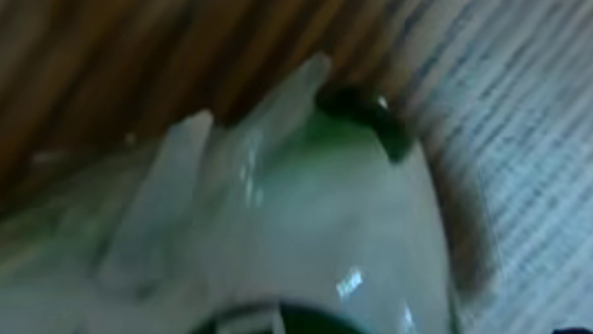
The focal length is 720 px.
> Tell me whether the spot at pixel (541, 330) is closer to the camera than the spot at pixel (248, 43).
No
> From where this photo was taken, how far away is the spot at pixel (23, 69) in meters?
0.091 m
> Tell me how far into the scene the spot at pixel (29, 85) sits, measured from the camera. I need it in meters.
0.092 m
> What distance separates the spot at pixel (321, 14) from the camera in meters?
0.095 m
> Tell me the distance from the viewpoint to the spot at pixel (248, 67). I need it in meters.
0.096 m
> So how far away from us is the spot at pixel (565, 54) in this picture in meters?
0.104 m
